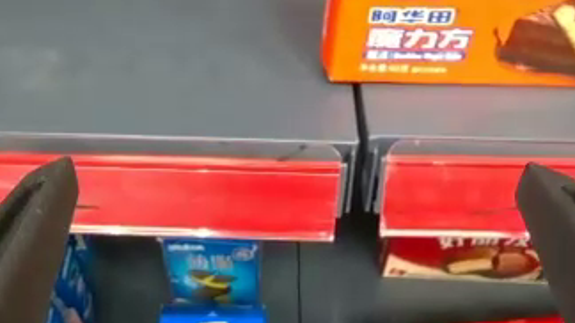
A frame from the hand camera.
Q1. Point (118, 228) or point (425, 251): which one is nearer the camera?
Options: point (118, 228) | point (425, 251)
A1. point (118, 228)

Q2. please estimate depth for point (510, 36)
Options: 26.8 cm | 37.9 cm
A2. 26.8 cm

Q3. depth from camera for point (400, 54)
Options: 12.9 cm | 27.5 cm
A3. 27.5 cm

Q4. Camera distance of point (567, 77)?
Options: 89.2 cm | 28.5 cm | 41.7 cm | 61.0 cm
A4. 28.5 cm

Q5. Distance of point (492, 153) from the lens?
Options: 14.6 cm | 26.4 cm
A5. 26.4 cm

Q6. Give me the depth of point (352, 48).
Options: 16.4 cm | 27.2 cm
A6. 27.2 cm

